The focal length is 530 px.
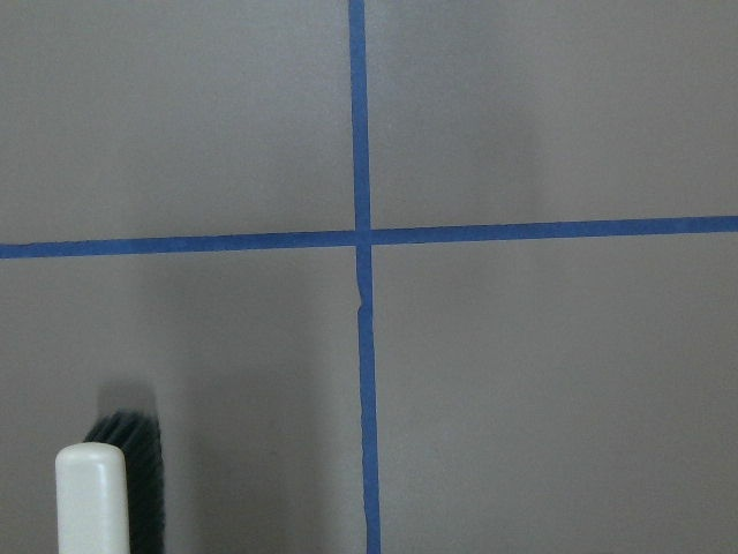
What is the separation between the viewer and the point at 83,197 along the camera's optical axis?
34.9cm

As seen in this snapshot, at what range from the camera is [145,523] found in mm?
352

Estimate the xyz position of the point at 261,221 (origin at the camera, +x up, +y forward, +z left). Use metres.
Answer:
(0.035, 0.345, 0.071)

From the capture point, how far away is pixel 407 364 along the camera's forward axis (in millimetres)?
344

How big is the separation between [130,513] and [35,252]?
0.183 m

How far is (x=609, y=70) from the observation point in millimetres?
335

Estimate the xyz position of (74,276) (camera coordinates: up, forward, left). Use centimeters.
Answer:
(-0.1, 35.0, 19.5)

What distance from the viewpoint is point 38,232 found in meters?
0.351

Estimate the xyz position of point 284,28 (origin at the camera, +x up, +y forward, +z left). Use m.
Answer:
(0.158, 0.342, 0.055)

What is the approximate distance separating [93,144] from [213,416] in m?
0.194

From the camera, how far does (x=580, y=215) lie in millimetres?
337

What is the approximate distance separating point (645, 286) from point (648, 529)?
0.155 metres

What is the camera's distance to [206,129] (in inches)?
13.58

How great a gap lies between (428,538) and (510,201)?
22.3 centimetres

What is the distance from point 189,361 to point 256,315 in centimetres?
5.4

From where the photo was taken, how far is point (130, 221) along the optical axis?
34.8cm

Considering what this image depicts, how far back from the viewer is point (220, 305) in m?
0.347

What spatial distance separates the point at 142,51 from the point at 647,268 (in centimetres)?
35.2
